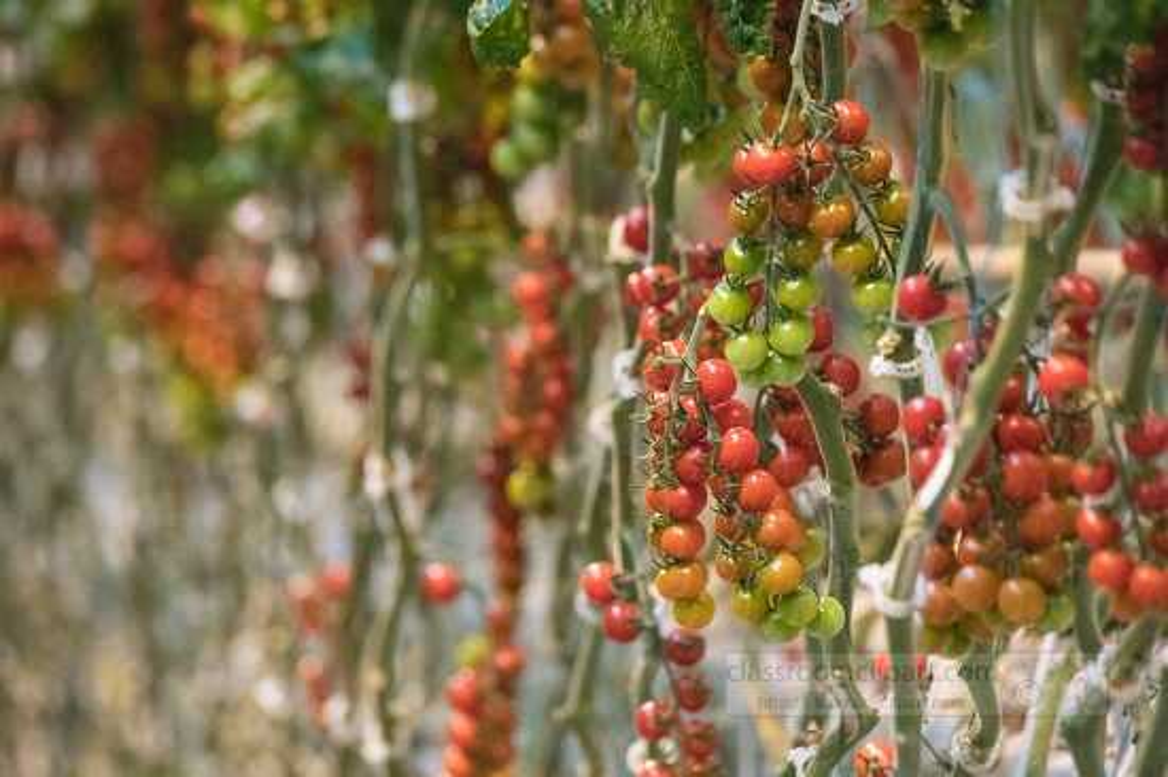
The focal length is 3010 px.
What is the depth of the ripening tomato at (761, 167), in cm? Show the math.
Edge pixels: (731, 164), (798, 164)
Actual span ≈ 4.1 cm
Apparent span = 798 - 731 = 67 px
Depth = focal length · actual span / apparent span = 3010 · 4.1 / 67 = 184.2 cm
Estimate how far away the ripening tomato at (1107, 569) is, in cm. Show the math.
Edge pixels: (1087, 569), (1132, 569)
Actual span ≈ 2.8 cm
Apparent span = 1132 - 1087 = 45 px
Depth = focal length · actual span / apparent span = 3010 · 2.8 / 45 = 187.3 cm
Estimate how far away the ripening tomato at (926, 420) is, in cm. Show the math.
Edge pixels: (923, 395), (923, 445)
Actual span ≈ 3.2 cm
Apparent span = 445 - 395 = 50 px
Depth = focal length · actual span / apparent span = 3010 · 3.2 / 50 = 192.6 cm
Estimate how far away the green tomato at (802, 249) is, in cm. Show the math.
Edge pixels: (781, 251), (821, 251)
Actual span ≈ 2.5 cm
Apparent span = 821 - 781 = 40 px
Depth = focal length · actual span / apparent span = 3010 · 2.5 / 40 = 188.1 cm
